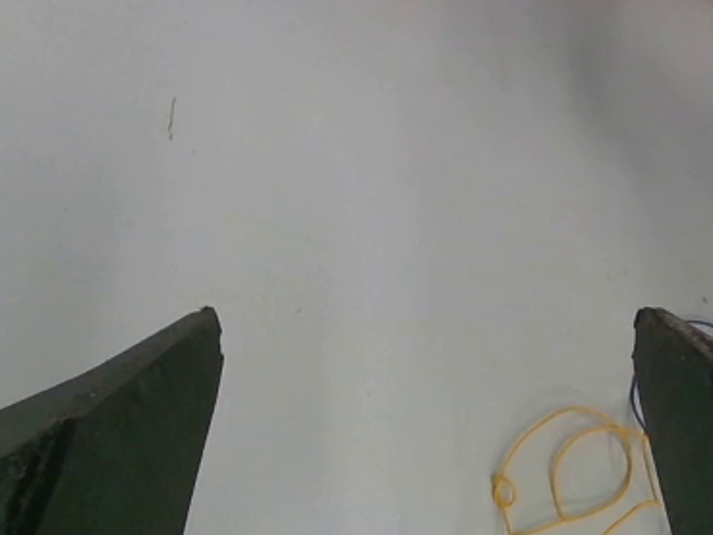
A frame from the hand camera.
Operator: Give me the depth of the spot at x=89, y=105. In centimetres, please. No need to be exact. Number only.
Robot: 40
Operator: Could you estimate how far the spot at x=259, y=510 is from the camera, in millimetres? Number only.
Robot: 360
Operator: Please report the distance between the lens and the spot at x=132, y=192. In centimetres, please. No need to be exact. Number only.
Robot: 39
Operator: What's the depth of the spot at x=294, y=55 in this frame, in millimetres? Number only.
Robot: 437
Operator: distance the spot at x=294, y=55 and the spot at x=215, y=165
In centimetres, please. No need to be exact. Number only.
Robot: 8
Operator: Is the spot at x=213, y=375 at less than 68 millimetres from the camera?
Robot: no
